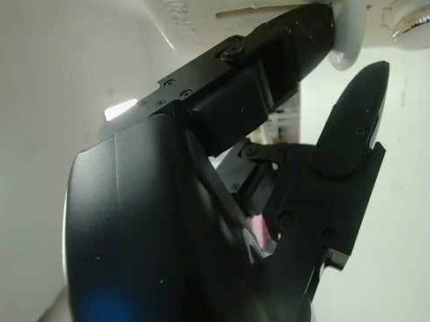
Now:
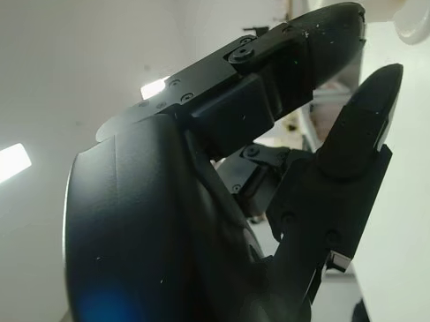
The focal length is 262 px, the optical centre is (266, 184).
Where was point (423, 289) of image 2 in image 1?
out of view
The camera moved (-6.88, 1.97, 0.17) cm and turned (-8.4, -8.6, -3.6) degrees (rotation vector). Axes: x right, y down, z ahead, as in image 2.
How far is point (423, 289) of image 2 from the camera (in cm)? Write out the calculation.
Same point in image 1: out of view, so can't triangulate
Depth by eye ~ 39.5 cm
